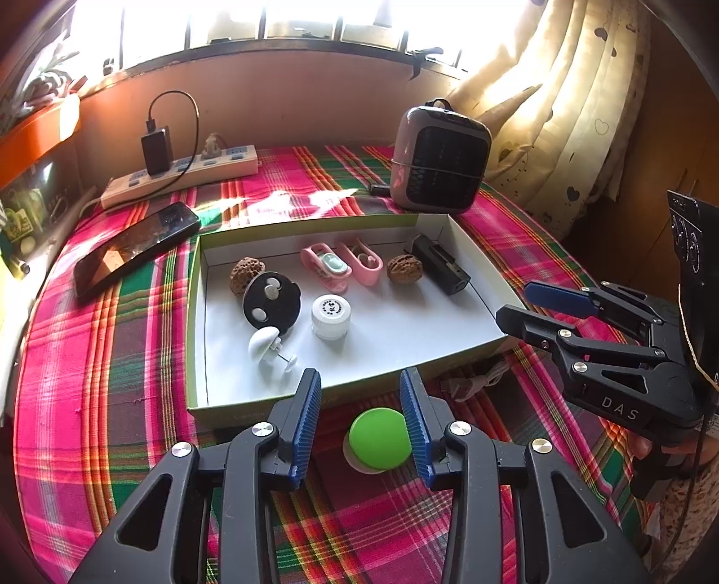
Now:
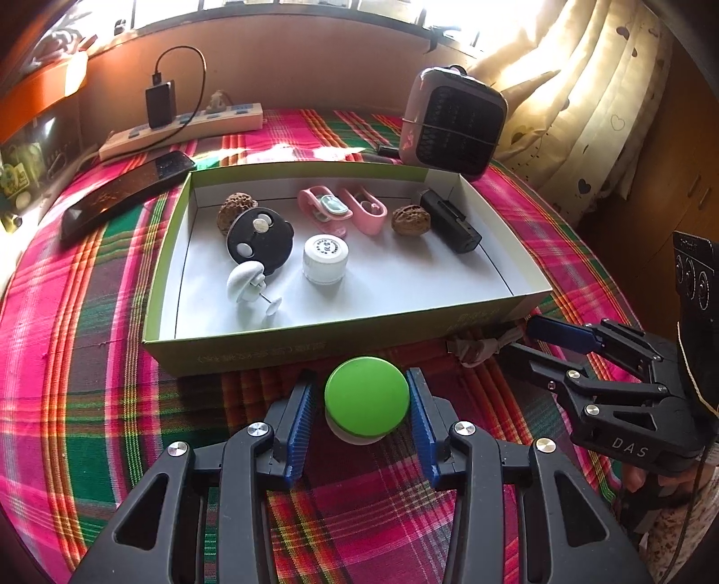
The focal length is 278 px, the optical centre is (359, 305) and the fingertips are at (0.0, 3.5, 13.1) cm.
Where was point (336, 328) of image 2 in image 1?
[346, 386]
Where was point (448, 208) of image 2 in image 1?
[438, 253]
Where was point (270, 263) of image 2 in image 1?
[283, 325]
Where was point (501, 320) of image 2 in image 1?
[489, 355]
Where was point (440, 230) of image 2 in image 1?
[432, 274]
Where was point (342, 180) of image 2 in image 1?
[339, 234]
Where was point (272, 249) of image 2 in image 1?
[283, 311]
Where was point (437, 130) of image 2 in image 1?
[425, 170]
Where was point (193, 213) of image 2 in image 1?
[205, 273]
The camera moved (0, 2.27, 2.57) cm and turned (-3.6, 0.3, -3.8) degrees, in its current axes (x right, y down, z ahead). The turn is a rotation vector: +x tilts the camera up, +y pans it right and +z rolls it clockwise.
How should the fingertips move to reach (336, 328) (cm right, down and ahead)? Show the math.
In image 1: (346, 386)
Lens distortion: too large to triangulate
Estimated depth ~ 11.5 cm
Right of the camera = (x - centre x) * depth / focal length = (336 - 359) * 11.5 / 278 = -1.0 cm
Down from the camera = (y - centre y) * depth / focal length = (328 - 305) * 11.5 / 278 = 1.0 cm
Offset = (right, down, depth) - fingertips = (-1.0, 1.0, 11.5) - (0.0, 3.5, 13.1) = (-1.0, -2.5, -1.6) cm
Between the fingers? no
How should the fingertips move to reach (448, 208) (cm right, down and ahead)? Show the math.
In image 1: (438, 253)
Lens distortion: too large to triangulate
Estimated depth ~ 21.0 cm
Right of the camera ~ 7.3 cm
Down from the camera ~ -8.0 cm
Offset = (right, down, depth) - fingertips = (7.3, -8.0, 21.0) - (0.0, 3.5, 13.1) = (7.3, -11.5, 7.9) cm
Between the fingers? no
